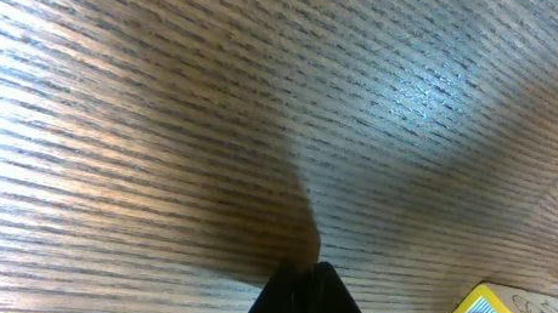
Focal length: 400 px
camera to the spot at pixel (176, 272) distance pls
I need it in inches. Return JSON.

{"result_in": 3.5}

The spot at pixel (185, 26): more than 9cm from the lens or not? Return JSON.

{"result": false}

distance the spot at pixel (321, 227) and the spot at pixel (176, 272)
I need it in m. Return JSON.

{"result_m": 0.034}

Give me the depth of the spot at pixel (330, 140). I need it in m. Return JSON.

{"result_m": 0.081}

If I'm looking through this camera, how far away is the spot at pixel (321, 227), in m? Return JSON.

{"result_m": 0.094}

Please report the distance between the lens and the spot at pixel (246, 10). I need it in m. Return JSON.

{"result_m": 0.063}

